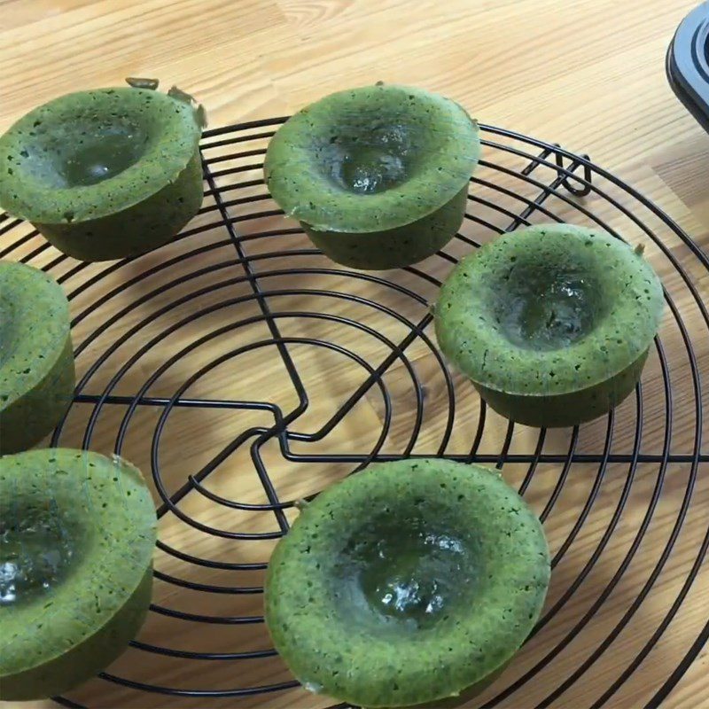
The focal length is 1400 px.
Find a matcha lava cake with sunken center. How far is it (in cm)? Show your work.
Pixel: (550, 322)
Edge pixels: (437, 334), (662, 307)
Size in the image = √((662 − 437)² + (334 − 307)²) = 227 px
Real size ≈ 7.4 cm
Distance from the camera = focal length × real size / size in the image = 1400 × 7.4 / 227 = 45.6 cm
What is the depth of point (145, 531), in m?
0.423
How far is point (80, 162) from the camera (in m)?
0.512
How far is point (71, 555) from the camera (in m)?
0.426
